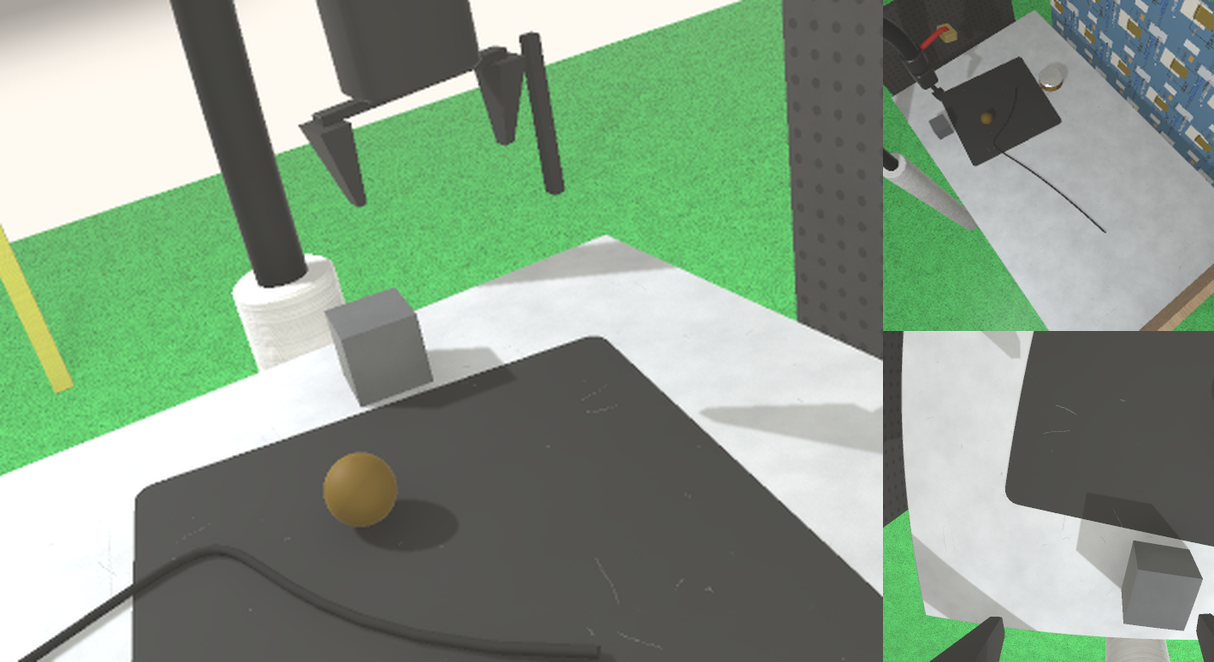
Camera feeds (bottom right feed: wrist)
Tell me how far into the scene the block at pixel 1159,586 sits, measured from the camera. (in centimetres) No need to be exact.
26 centimetres

Between the block at pixel 1159,586 and the spot at 1047,332, what's the distance in centimetres? No need to be exact.
22 centimetres

Who is nearer to the camera, the spot at 1047,332 or the spot at 920,460?
the spot at 1047,332

Compare the depth of the spot at 1192,651 and the spot at 1146,471; which is closer to the camera?
the spot at 1146,471

